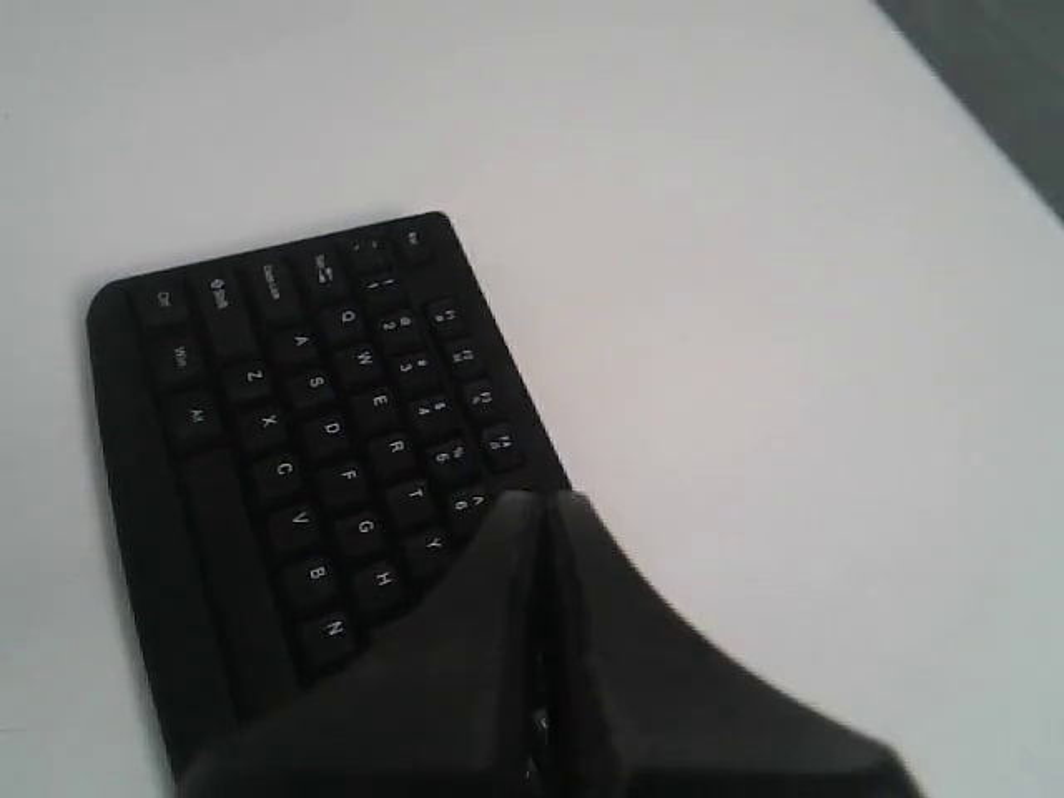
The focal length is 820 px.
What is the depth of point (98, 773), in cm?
24.6
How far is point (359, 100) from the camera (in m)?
0.39
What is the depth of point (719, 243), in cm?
39.9
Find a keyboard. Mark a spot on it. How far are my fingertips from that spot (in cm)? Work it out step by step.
Where the fingertips would meet: at (541, 596), depth ≈ 12.0 cm
Keyboard: at (316, 411), depth ≈ 29.4 cm
Ahead = object depth - fingertip depth = 29.4 - 12.0 = 17.4 cm
Right of the fingertips ≈ -7.8 cm
Down from the fingertips ≈ -1.7 cm
Total distance = √(ahead² + right² + down²) = √(17.4² + (-7.8)² + (-1.7)²) = 19.1 cm
